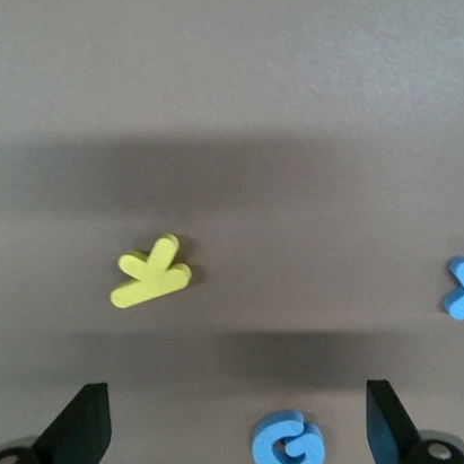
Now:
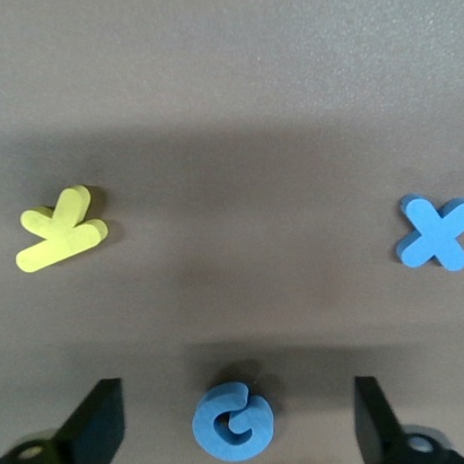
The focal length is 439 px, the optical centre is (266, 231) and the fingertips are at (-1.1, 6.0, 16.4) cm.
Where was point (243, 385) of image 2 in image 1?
[299, 413]
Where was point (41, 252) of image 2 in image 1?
[133, 291]
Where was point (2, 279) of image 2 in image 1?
[95, 312]
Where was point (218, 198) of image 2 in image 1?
[289, 245]
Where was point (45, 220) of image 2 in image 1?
[140, 264]
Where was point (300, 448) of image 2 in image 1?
out of view
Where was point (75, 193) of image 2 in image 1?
[168, 242]
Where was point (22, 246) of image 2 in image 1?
[117, 285]
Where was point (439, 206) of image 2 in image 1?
out of view
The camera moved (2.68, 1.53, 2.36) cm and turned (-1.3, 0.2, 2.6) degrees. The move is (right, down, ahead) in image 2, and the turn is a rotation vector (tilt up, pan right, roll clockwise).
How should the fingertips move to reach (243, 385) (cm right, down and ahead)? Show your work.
Same point in image 1: (299, 413)
Lens distortion: small
Corrected for the turn = (299, 413) rotated by (1.3, -0.2, -2.6) degrees = (305, 400)
Disparity in x = 305 − 243 = 62 px
Pixels from centre = 305 − 266 = 39 px
Depth = (focal length × move right − pixels from centre × move ahead) / disparity = (439 × 2.68 − 39 × 2.36) / 62 = (1176.52 − 92.04) / 62 = 1084.48 / 62 = 17.5 cm
Right of the camera = (x − centre x) × depth / focal length = (243 − 266) × 17.5 / 439 = -0.9 cm
Down from the camera = (y − centre y) × depth / focal length = (385 − 231) × 17.5 / 439 = 6.1 cm
From the fingertips = (right, down, depth) − fingertips = (-0.9, 6.1, 17.5) − (-1.1, 6.0, 16.4) = (0.2, 0.1, 1.1) cm
Would closing now pinch that exact spot? maybe
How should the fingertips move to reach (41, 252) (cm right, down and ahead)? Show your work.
Same point in image 1: (133, 291)
Lens distortion: small
Corrected for the turn = (133, 291) rotated by (1.3, -0.2, -2.6) degrees = (134, 287)
Disparity in x = 134 − 41 = 93 px
Pixels from centre = 134 − 266 = -132 px
Depth = (focal length × move right − pixels from centre × move ahead) / disparity = (439 × 2.68 − (-132) × 2.36) / 93 = (1176.52 − (-311.52)) / 93 = 1488.04 / 93 = 16.0 cm
Right of the camera = (x − centre x) × depth / focal length = (41 − 266) × 16.0 / 439 = -8.2 cm
Down from the camera = (y − centre y) × depth / focal length = (252 − 231) × 16.0 / 439 = 0.8 cm
From the fingertips = (right, down, depth) − fingertips = (-8.2, 0.8, 16.0) − (-1.1, 6.0, 16.4) = (-7.1, -5.2, -0.4) cm
Would closing now pinch that exact spot? no
